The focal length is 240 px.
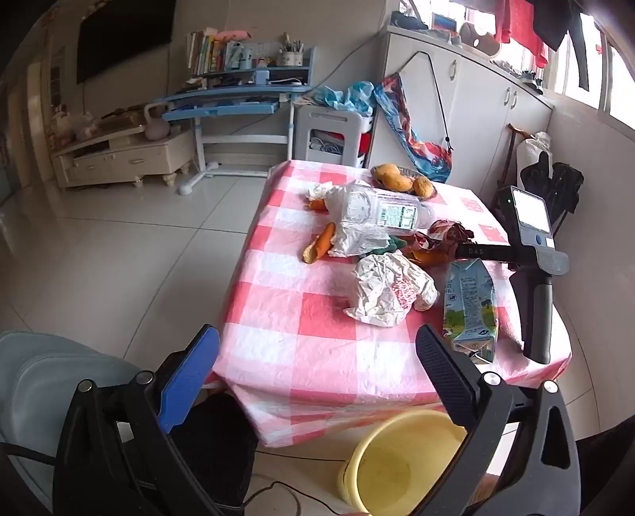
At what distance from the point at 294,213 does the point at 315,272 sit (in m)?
0.129

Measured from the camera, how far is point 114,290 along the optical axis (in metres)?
0.719

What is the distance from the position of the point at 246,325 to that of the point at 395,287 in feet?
0.543

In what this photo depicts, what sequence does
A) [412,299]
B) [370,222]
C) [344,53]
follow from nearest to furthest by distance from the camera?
[412,299] < [370,222] < [344,53]

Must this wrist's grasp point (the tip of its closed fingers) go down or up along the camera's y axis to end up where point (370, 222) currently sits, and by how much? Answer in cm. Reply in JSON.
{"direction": "up", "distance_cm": 7.9}

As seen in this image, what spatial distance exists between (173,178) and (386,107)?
4.387 feet

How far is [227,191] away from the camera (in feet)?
4.317

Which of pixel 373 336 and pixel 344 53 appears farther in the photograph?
pixel 344 53

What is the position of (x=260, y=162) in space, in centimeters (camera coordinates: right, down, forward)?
(-37.4, -65.3, 155.6)

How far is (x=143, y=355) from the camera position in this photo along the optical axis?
56.7cm

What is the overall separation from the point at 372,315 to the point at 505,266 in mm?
296

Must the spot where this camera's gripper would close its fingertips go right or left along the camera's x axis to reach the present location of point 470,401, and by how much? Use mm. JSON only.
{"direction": "right", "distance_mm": 51}

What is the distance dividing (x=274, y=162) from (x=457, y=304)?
5.059 feet

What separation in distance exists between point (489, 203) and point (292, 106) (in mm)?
1405

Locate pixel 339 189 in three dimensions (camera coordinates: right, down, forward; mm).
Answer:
(38, -109, 377)

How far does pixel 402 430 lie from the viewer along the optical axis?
0.380 metres

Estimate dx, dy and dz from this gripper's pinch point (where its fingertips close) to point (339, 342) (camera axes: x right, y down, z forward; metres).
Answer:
(0.023, 0.046, 0.093)

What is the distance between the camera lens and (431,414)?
0.305m

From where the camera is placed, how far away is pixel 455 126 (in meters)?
1.072

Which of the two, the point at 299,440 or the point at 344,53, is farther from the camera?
the point at 344,53

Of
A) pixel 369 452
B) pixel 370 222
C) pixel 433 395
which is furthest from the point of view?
pixel 369 452

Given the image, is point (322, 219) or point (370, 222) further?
point (322, 219)

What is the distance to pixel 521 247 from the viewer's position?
0.209 meters

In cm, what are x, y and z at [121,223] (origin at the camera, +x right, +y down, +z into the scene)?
(-108.2, -19.4, 103.5)

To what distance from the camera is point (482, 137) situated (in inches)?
42.65

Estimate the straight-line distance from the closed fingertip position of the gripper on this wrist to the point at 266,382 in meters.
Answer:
0.100

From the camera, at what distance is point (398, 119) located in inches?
42.06
